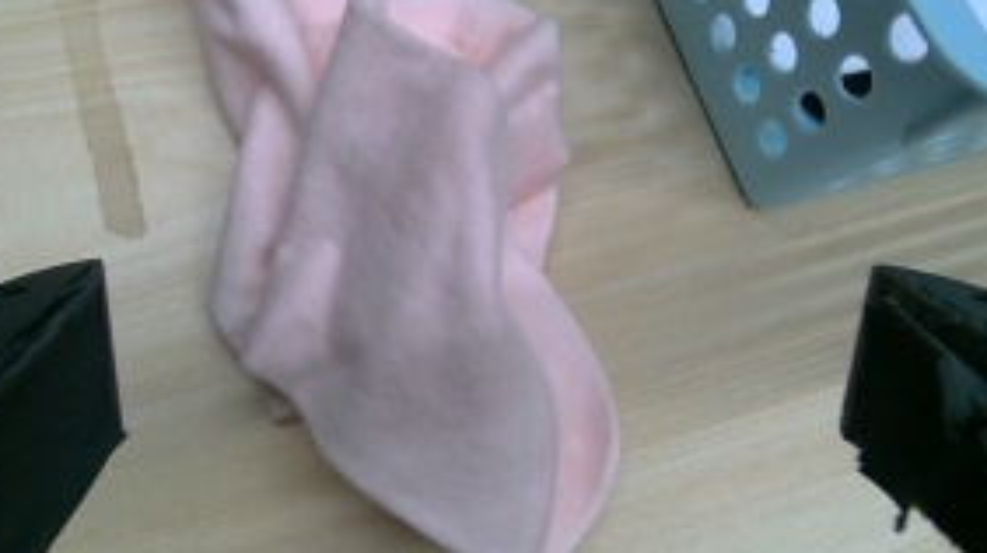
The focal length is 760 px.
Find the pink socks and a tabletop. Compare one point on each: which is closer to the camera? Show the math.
Pink socks: at (411, 264), depth ≈ 16.0 cm
Tabletop: at (750, 407), depth ≈ 19.1 cm
Compare the depths: 16.0 < 19.1
Answer: pink socks
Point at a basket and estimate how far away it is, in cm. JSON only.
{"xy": [789, 75], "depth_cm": 17.3}
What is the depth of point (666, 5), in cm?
21.4
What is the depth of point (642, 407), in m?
0.188
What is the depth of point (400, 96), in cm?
16.2
